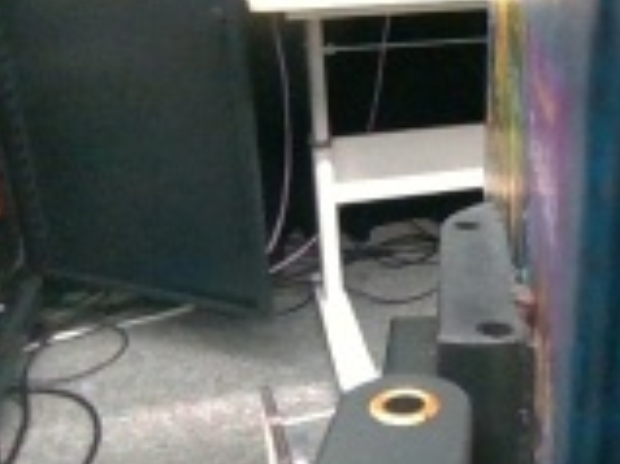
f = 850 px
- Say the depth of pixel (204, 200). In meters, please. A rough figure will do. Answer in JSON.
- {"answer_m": 1.7}
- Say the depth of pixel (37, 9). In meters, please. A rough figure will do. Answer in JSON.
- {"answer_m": 1.7}
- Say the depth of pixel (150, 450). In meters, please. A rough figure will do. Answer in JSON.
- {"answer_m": 1.6}
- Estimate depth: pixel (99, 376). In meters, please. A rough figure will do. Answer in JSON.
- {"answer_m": 1.8}
